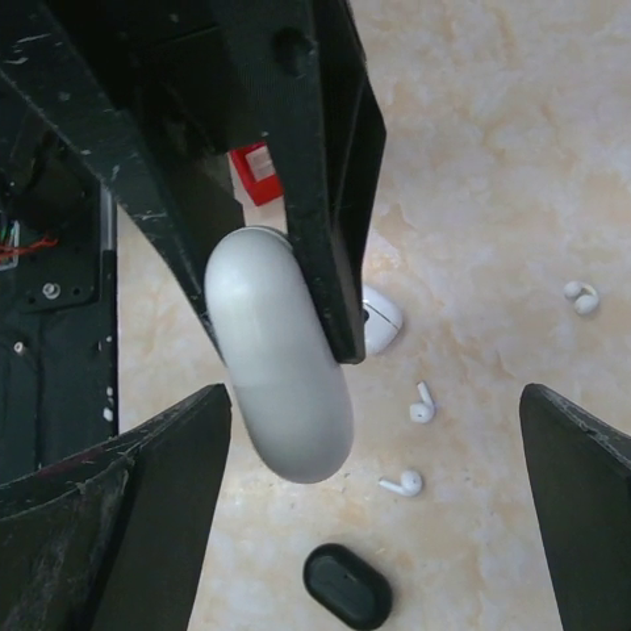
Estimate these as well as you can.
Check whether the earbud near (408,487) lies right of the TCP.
Yes
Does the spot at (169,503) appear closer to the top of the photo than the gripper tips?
No.
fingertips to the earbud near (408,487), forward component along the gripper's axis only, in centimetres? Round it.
9 centimetres along the approach axis.
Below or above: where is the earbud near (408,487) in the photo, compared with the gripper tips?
In the photo, the earbud near (408,487) is below the gripper tips.
